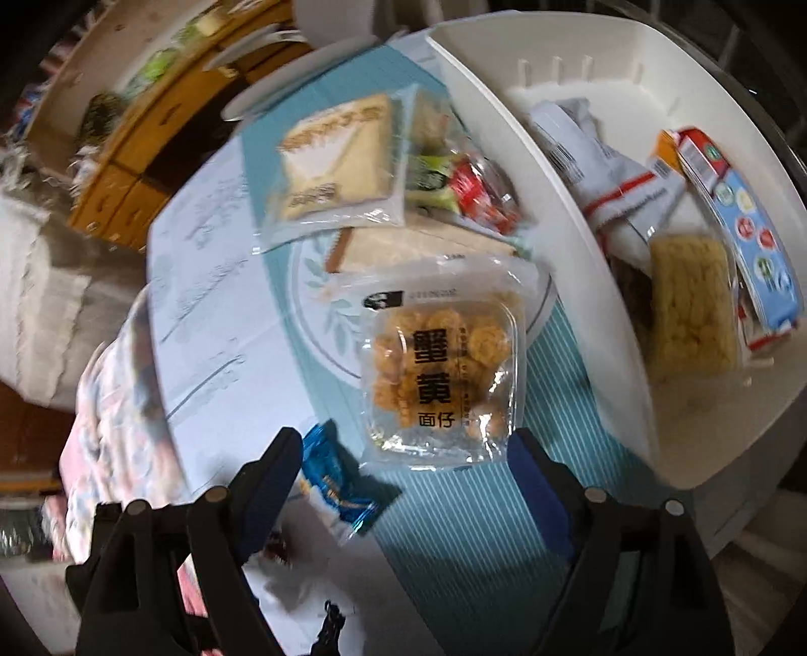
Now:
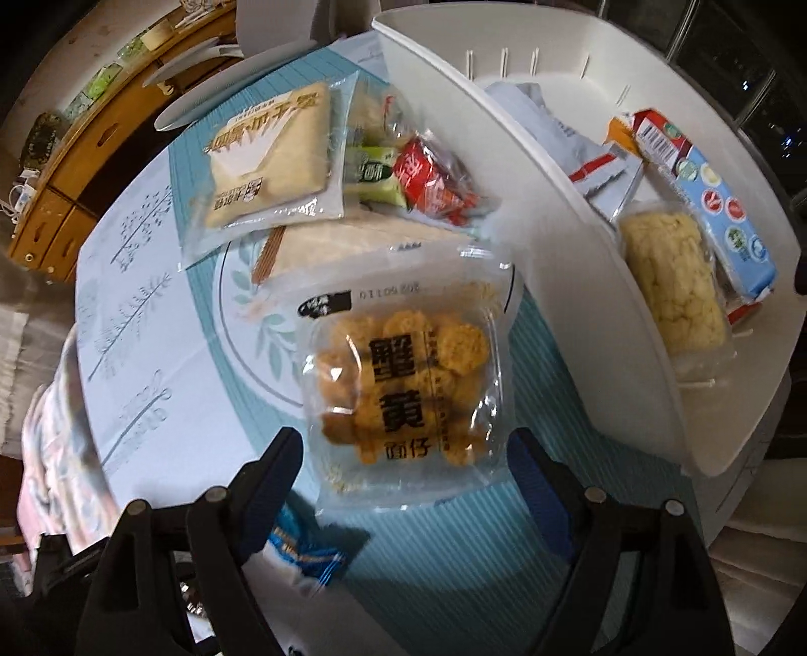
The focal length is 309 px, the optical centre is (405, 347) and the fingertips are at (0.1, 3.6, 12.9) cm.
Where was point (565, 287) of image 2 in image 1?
[582, 303]
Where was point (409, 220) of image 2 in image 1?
[461, 227]
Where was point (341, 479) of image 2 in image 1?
[382, 437]
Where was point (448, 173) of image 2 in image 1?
[493, 192]
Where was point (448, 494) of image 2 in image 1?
[467, 462]
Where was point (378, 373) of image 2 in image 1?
[418, 357]
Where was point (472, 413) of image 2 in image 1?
[491, 397]
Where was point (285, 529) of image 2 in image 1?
[333, 478]
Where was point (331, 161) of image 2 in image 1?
[394, 174]
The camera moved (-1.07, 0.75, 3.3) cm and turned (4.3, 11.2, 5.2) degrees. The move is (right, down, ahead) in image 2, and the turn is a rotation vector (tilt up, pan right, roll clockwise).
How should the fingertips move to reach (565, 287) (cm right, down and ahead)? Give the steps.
Same point in image 1: (582, 303)
Lens distortion: too large to triangulate
Depth by eye ≈ 11.8 cm
Right of the camera ≈ 6.9 cm
Down from the camera ≈ -2.6 cm
Offset = (right, down, depth) - fingertips = (6.9, -2.6, 11.8) - (0.1, 3.6, 12.9) = (6.8, -6.2, -1.1) cm
Would the fingertips close on that exact spot? no
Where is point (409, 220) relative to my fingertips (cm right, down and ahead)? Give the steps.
Same point in image 1: (461, 227)
Lens distortion: small
Corrected for the turn = (461, 227) rotated by (-4.3, -11.2, -5.2) degrees = (390, 253)
Disparity in y = 253 - 220 = 33 px
Pixels from centre = 253 - 347 = -94 px
Depth = (focal length · move down - pixels from centre · move ahead) / disparity = (309 · 0.75 - (-94) · 3.3) / 33 = (231.75 - (-310.2)) / 33 = 541.95 / 33 = 16.4 cm
Right of the camera ≈ 0.3 cm
Down from the camera ≈ -7.2 cm
Offset = (right, down, depth) - fingertips = (0.3, -7.2, 16.4) - (0.1, 3.6, 12.9) = (0.2, -10.8, 3.5) cm
Would the fingertips close on that exact spot? no
